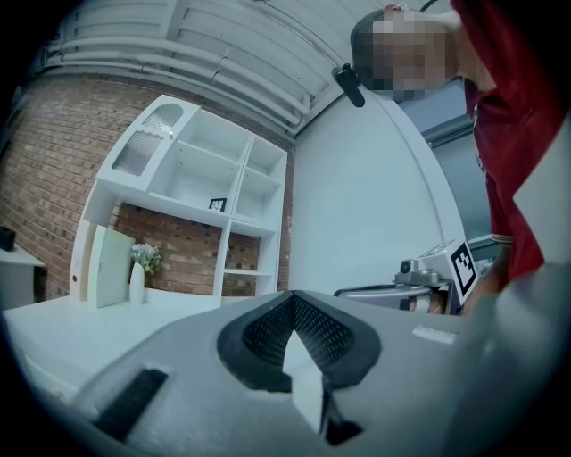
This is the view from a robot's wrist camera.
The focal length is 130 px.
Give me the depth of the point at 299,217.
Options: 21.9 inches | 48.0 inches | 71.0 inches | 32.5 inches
48.0 inches
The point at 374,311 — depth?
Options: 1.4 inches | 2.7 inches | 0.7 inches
2.7 inches
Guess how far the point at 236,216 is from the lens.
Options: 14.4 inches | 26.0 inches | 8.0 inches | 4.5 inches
26.0 inches
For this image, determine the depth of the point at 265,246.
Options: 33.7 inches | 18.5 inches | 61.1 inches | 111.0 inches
33.7 inches
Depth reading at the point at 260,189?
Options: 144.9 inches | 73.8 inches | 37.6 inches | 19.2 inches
37.6 inches
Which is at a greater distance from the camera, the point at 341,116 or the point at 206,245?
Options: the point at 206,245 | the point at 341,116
the point at 341,116
